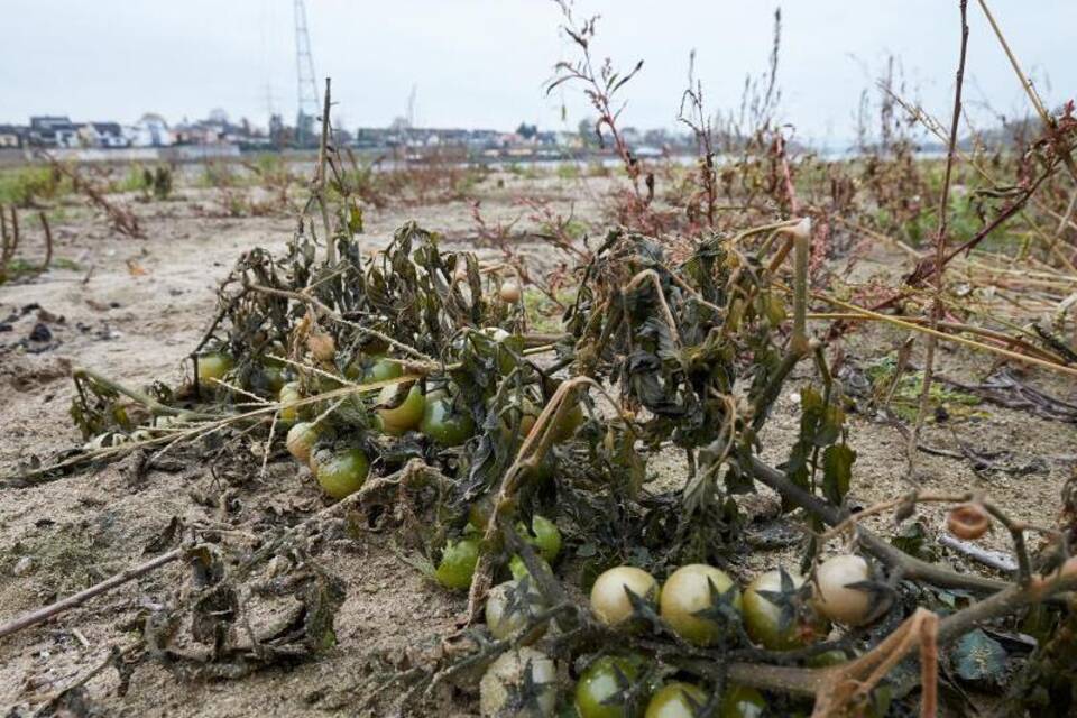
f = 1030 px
### Which one is closer up, point [642, 254] or point [683, 610]?
point [683, 610]

### Say the depth of point [714, 365]. Roughly is fine.
0.57 m

### How far is the green tomato at [696, 600] from me, looking through this camera? Roughly is fine.
0.50 m

### What's the camera's distance to point [433, 404]? Roughly is fine.
0.69 m

